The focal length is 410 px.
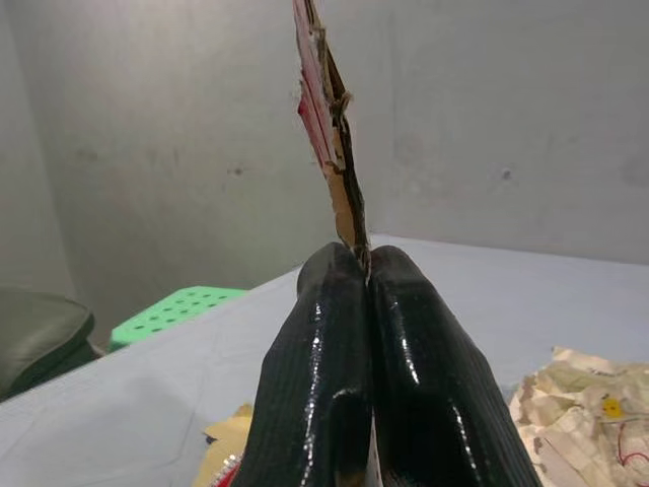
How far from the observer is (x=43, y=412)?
12.15 inches

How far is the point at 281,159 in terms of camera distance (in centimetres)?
87.5

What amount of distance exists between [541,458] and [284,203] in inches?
28.36

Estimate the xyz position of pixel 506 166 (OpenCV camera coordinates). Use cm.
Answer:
(32.4, -12.3, 72.7)

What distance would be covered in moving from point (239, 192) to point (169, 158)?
0.254 meters

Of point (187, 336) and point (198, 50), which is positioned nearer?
point (187, 336)

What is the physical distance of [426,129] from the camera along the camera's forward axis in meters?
0.786

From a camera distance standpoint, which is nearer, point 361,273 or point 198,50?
point 361,273

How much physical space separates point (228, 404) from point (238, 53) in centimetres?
77.1

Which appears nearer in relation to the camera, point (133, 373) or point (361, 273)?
point (361, 273)

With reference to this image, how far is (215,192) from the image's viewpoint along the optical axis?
100.1 cm

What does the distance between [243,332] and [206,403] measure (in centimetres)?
11.9

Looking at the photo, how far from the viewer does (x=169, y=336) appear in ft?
1.391

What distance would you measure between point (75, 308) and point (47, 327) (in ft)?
0.208

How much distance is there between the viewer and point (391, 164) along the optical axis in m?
0.810

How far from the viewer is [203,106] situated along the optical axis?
3.147 feet

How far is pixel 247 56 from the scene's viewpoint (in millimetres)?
862

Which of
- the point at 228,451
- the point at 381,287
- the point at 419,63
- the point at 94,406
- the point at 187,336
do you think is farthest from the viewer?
the point at 419,63

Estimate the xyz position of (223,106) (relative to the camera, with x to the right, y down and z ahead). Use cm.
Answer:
(-22.6, -29.3, 92.7)

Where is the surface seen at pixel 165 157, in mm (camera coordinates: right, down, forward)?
(-414, -206, 1078)

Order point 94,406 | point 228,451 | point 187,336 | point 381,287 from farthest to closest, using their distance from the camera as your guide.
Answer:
point 187,336, point 94,406, point 228,451, point 381,287

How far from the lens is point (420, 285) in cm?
7.4

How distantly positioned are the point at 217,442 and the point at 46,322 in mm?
845
